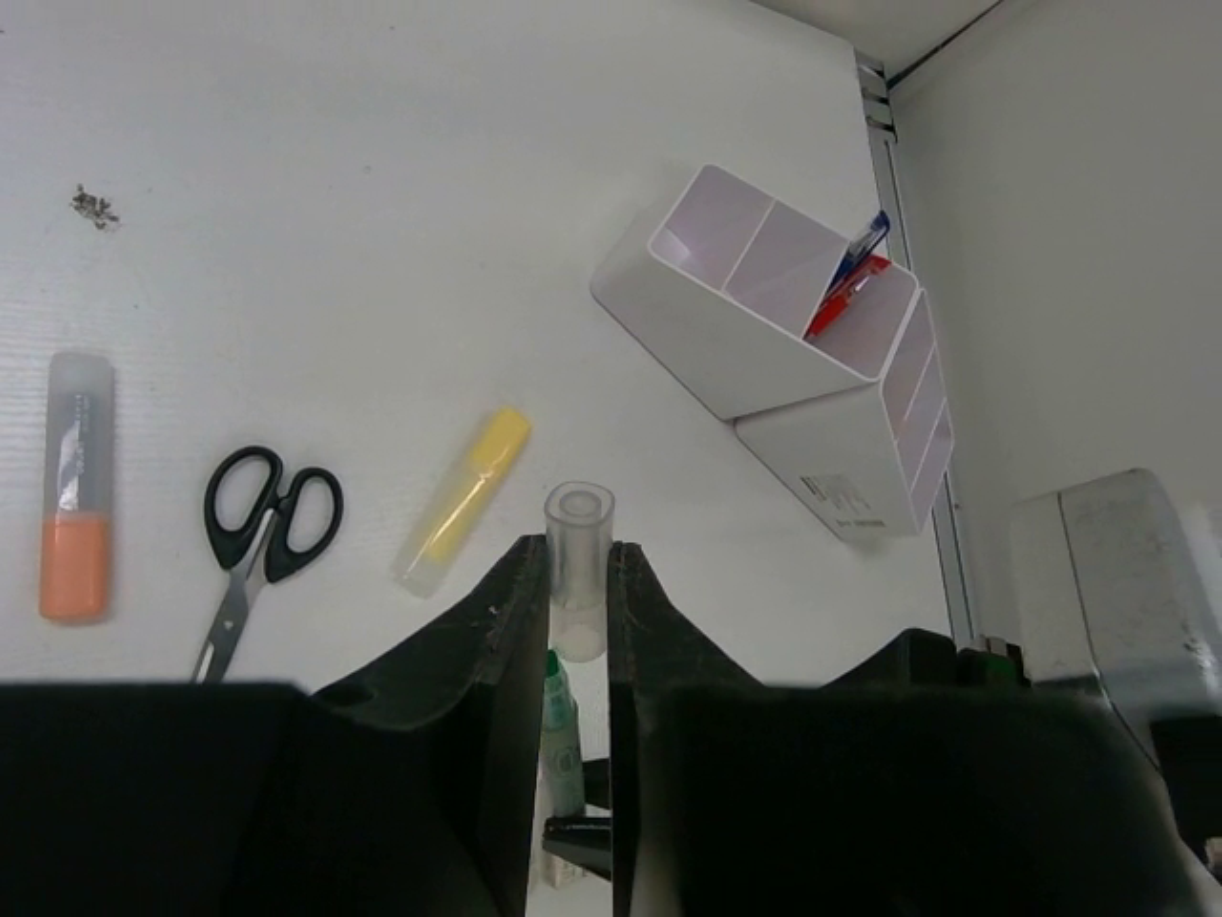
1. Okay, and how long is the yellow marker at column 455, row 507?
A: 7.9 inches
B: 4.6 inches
B
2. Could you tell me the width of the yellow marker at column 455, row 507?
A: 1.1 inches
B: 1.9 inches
A
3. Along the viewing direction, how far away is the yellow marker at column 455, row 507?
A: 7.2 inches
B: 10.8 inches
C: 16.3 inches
C
